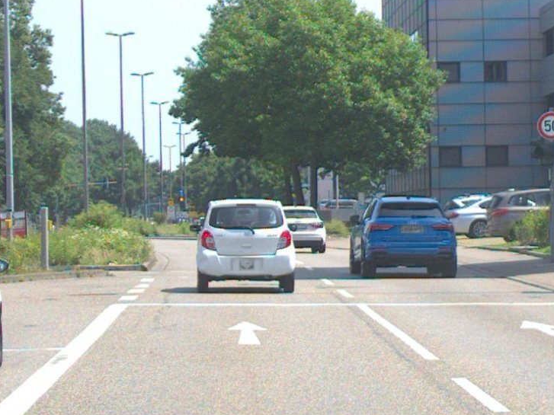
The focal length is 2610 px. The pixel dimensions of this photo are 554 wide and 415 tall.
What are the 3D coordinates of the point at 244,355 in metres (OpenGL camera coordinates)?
(-0.30, -1.41, -25.01)

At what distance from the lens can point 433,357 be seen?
24.6m

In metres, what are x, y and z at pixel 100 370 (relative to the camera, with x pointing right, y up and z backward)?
(-1.55, -1.42, -22.90)

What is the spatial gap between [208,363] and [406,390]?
12.4 ft

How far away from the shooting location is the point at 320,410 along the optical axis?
1850 centimetres

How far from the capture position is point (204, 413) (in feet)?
59.9

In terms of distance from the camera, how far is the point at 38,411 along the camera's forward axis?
1845cm

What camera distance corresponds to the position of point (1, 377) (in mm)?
22224

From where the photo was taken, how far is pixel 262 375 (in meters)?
22.0

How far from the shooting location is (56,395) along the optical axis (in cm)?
1994

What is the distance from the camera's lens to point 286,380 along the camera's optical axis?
21559mm

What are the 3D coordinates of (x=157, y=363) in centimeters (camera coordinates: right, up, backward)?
(-110, -142, -2399)

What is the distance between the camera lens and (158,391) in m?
20.2
